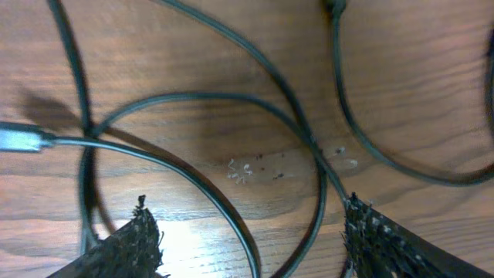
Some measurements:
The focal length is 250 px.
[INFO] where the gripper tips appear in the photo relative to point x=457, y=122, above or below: below
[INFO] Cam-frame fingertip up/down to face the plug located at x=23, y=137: up
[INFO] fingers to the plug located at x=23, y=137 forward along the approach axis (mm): 50
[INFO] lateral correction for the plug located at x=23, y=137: left
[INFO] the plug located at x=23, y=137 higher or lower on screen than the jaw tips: higher
